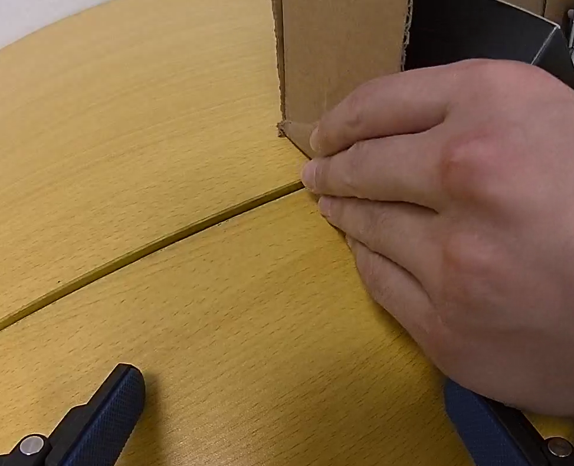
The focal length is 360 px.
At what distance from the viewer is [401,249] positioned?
95 millimetres

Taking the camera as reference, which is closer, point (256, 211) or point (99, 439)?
point (99, 439)

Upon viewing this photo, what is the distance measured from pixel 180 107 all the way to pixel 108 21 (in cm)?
41.3

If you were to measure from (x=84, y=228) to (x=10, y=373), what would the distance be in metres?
0.079

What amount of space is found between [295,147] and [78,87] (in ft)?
0.774

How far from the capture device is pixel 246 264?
144mm

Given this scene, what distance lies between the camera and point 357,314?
128 mm

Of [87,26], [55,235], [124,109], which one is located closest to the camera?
[55,235]

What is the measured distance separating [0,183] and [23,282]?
0.363ft

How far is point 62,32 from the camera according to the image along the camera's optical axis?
1.600 ft

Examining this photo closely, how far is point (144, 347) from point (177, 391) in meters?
0.022

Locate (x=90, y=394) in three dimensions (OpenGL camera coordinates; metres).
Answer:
(-0.072, -0.057, -0.108)

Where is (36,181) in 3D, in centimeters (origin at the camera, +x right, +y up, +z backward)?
(-15.9, 3.6, -19.0)

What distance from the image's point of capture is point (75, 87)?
281mm

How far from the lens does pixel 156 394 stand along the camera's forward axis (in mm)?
109

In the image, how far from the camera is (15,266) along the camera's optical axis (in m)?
0.147

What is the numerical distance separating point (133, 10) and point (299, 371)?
0.627 metres

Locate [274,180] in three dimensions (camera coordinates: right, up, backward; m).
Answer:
(-0.006, 0.025, -0.175)

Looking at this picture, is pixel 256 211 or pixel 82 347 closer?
pixel 82 347

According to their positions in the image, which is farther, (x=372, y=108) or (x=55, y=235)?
(x=55, y=235)

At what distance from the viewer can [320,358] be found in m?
0.117

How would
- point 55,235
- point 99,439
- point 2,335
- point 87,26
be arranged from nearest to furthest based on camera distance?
point 99,439 < point 2,335 < point 55,235 < point 87,26

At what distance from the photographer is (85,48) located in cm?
37.2
